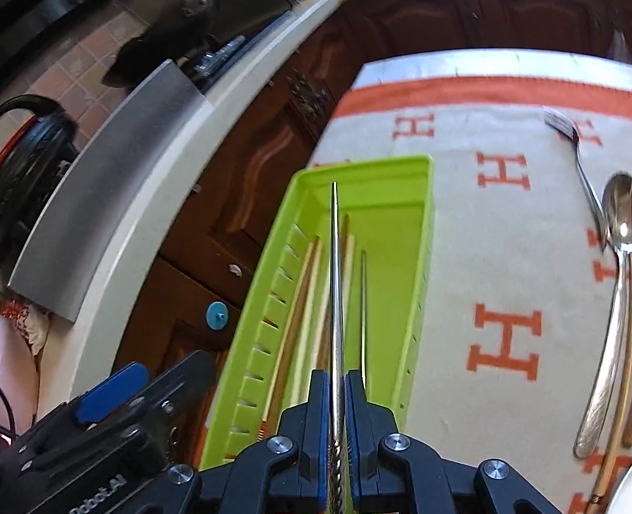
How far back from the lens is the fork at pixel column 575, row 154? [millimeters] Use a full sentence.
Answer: The distance between the lens and the fork at pixel column 575, row 154 is 208 millimeters.
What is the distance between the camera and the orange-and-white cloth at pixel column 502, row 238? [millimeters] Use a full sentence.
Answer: The orange-and-white cloth at pixel column 502, row 238 has a depth from the camera of 206 millimeters.
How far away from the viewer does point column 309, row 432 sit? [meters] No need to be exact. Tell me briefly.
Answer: The depth of point column 309, row 432 is 0.08 meters.
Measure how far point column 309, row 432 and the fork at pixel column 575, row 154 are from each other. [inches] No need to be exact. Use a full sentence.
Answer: Measured in 3D, the distance from point column 309, row 432 to the fork at pixel column 575, row 154 is 12 inches.
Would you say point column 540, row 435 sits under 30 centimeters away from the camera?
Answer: yes
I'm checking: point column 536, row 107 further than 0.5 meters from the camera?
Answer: no
